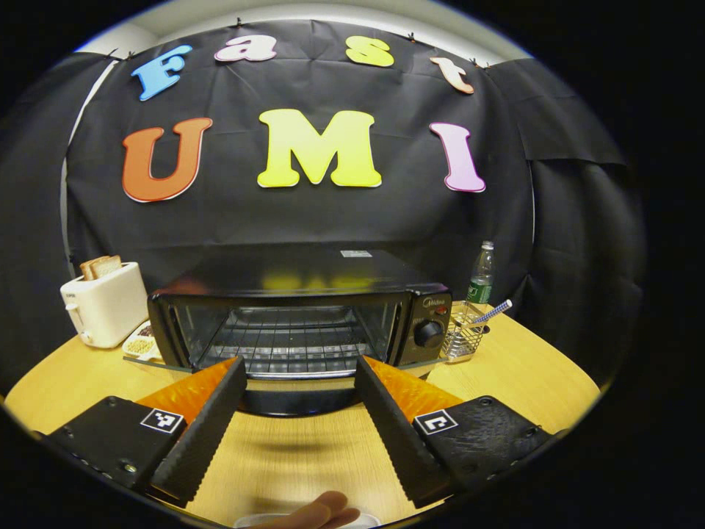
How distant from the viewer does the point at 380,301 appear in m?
0.22

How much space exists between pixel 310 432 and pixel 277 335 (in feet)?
0.61

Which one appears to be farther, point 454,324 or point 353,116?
point 353,116

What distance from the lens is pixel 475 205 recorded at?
2.176ft

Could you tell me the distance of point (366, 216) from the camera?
60.8cm

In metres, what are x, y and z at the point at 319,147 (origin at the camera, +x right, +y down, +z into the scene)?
(-0.071, -0.353, 0.548)

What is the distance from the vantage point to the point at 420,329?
0.23m

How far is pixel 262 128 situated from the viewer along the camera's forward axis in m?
0.49

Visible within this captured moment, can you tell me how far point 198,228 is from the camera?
19.65 inches

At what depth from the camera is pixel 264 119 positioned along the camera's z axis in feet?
1.60

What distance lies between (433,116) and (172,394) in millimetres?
896

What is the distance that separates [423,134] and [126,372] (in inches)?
38.60

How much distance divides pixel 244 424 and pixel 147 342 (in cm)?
28.0

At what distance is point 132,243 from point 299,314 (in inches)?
21.39

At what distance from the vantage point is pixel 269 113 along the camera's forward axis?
0.49m

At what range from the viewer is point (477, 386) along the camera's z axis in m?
0.28

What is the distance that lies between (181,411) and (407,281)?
0.23 meters

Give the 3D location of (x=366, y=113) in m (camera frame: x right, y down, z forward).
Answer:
(0.068, -0.503, 0.561)

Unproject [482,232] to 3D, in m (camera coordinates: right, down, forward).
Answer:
(0.433, -0.118, 0.685)

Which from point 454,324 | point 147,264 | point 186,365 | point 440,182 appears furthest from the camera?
point 440,182

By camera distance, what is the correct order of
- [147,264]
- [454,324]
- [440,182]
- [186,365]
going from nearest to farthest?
[186,365] < [454,324] < [147,264] < [440,182]

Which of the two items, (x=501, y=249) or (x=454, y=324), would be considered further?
(x=501, y=249)
